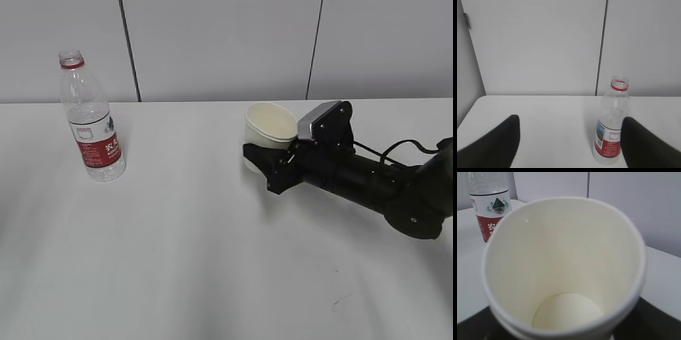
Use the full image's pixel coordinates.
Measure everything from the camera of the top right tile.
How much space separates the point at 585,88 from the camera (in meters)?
0.633

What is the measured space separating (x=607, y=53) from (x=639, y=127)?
49.6 centimetres

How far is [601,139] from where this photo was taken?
0.346 meters

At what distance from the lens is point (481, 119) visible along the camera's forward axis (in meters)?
0.503

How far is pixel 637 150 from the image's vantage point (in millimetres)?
88

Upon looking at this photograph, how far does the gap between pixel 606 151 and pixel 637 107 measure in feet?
0.833

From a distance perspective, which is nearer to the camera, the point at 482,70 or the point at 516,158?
the point at 516,158

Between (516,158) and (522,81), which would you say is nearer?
(516,158)

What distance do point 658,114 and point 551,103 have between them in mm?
331

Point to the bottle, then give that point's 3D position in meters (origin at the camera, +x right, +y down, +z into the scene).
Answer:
[611,126], at (0.079, 0.088, 0.317)

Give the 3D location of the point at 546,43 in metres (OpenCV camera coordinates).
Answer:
(-0.072, -0.110, 0.550)

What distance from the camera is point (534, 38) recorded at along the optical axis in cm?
54.2

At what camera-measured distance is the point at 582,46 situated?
0.554 metres

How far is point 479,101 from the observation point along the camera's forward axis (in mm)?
581

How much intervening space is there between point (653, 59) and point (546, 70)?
0.365 metres

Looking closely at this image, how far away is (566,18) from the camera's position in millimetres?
512

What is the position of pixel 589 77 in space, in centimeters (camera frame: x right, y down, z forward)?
(7.4, -0.3, 61.2)
